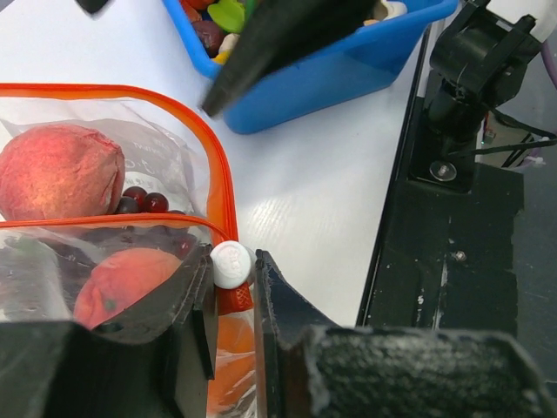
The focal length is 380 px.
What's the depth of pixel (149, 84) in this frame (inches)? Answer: Around 20.9 inches
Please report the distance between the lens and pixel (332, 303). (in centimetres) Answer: Around 37.6 centimetres
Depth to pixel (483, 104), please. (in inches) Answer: Around 16.7 inches
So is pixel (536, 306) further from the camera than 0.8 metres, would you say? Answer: No
